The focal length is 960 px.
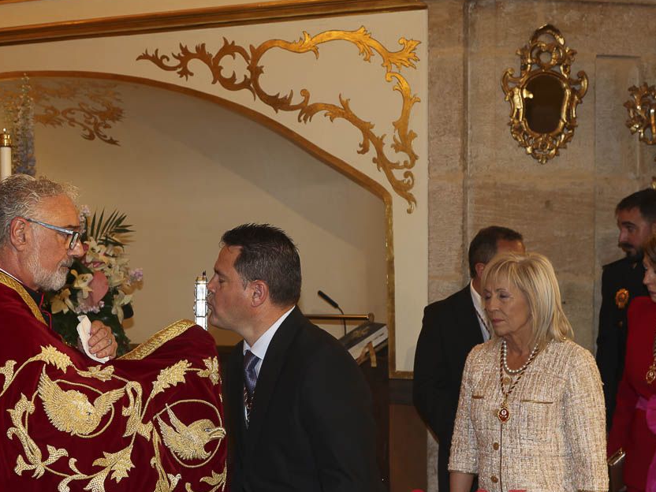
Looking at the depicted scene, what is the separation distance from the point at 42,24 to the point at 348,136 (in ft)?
7.48

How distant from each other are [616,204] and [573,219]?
295 mm

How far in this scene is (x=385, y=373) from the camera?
5.60 metres

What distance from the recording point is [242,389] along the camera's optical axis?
2850 millimetres

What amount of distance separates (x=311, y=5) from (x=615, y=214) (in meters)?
2.20

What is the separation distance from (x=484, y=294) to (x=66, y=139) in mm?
5196

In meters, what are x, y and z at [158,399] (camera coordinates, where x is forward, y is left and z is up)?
(2.55, 0.45, -0.41)

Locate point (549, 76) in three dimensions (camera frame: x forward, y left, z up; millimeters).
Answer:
(5565, -1281, 979)

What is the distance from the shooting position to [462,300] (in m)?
4.44

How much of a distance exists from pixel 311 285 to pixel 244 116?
1632 millimetres

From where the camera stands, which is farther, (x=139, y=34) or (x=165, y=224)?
(x=165, y=224)

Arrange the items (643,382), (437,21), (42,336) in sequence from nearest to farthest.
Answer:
(42,336) < (643,382) < (437,21)

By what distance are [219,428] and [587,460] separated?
117 cm

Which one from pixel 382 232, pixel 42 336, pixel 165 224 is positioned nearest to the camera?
pixel 42 336

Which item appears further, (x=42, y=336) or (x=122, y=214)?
(x=122, y=214)

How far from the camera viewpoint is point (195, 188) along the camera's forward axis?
7.74 m

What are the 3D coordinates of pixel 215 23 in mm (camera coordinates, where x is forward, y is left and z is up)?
(6022, 708, 1403)

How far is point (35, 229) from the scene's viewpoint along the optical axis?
8.68 ft

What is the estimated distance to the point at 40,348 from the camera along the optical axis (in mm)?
2424

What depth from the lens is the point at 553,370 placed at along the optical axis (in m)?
3.07

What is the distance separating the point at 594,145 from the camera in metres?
5.62

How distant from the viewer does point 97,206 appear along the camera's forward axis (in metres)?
8.11

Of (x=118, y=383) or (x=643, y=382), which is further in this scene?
(x=643, y=382)
